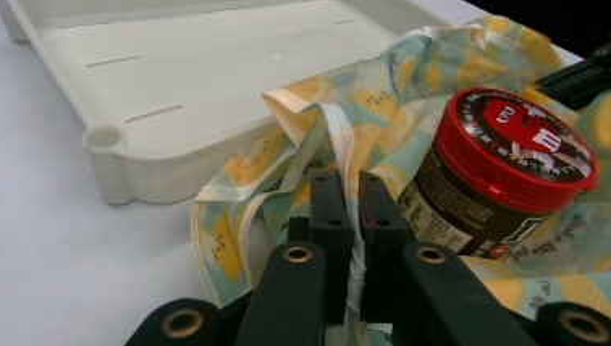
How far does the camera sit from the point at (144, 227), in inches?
6.4

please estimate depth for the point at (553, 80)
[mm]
230

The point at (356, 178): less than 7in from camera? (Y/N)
Y.

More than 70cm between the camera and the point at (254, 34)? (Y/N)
N.

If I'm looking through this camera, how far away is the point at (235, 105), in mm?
236

